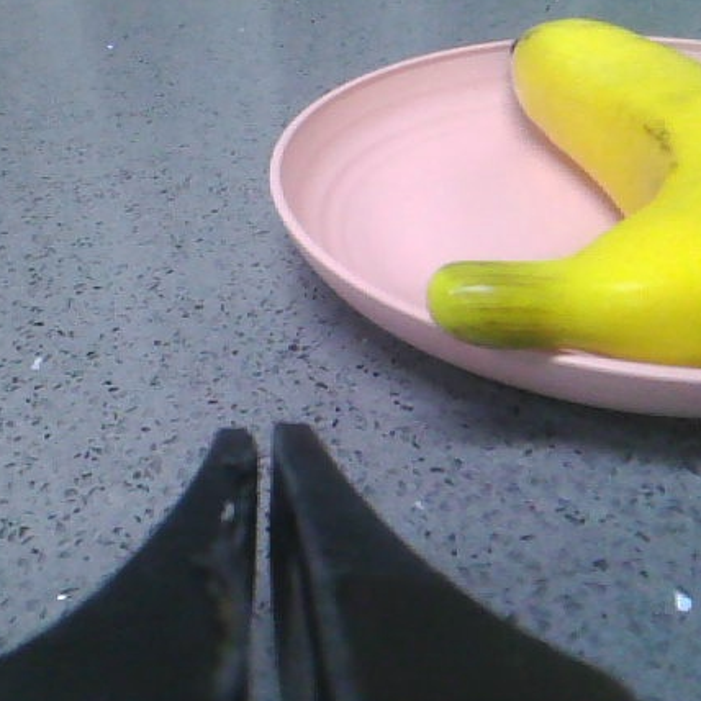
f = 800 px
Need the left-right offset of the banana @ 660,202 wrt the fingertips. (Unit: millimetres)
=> 91 millimetres to the right
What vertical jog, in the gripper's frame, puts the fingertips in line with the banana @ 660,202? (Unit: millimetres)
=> 27 millimetres up
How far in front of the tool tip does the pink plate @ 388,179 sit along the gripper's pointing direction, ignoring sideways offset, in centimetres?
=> 17.6 centimetres
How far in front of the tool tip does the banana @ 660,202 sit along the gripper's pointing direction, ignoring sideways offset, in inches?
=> 3.1 inches
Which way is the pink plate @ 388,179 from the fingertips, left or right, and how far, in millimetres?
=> 48 millimetres to the right
